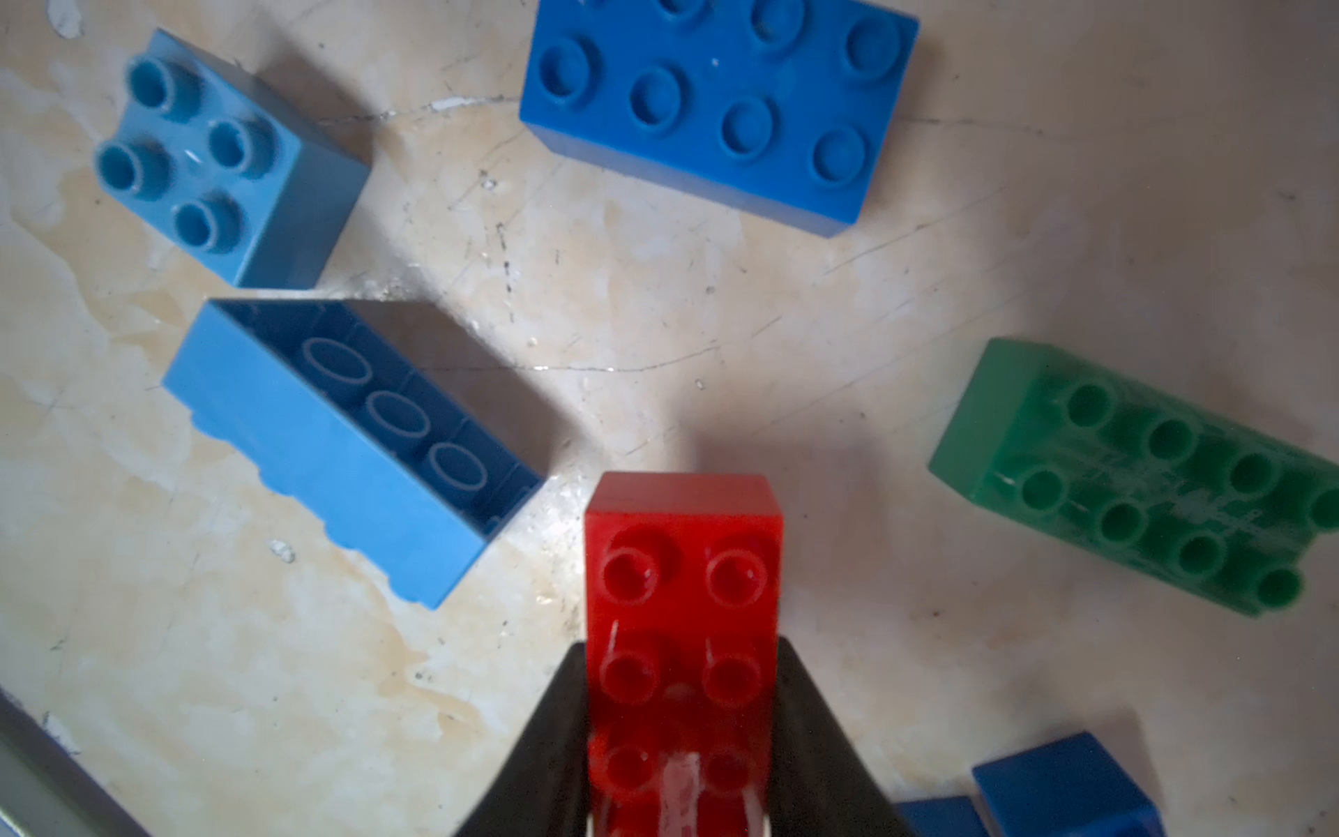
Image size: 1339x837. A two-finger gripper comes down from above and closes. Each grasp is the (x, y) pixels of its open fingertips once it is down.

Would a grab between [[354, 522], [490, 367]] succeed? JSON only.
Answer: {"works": true}

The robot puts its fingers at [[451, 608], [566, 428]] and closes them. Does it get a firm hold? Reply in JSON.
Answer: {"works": true}

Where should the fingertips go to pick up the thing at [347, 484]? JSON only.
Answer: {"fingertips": [[293, 508], [386, 234]]}

